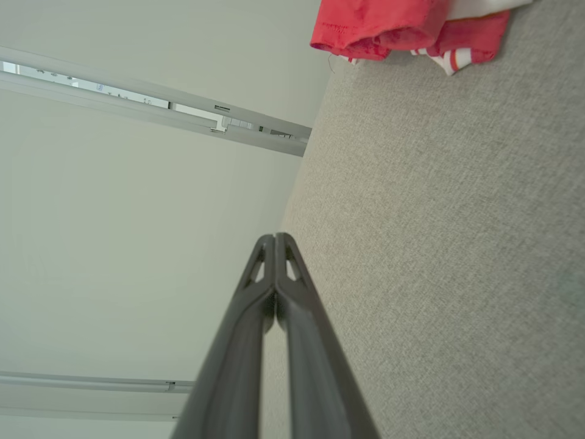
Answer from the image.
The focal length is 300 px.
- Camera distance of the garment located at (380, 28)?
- ~17.4 cm.
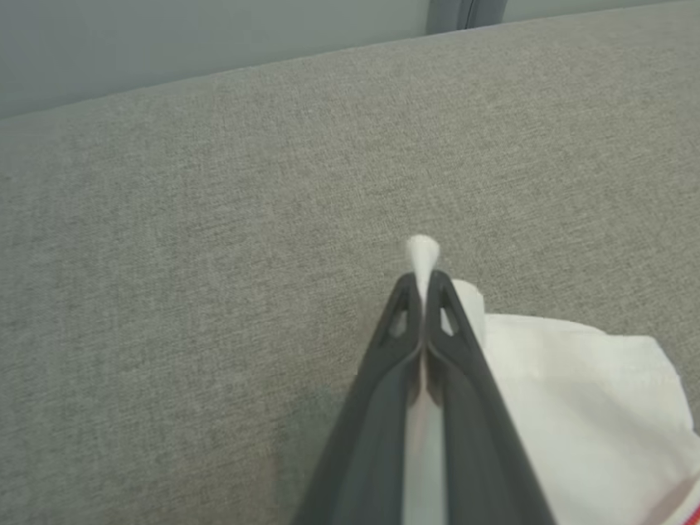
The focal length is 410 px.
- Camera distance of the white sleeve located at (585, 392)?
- ~11.9 cm.
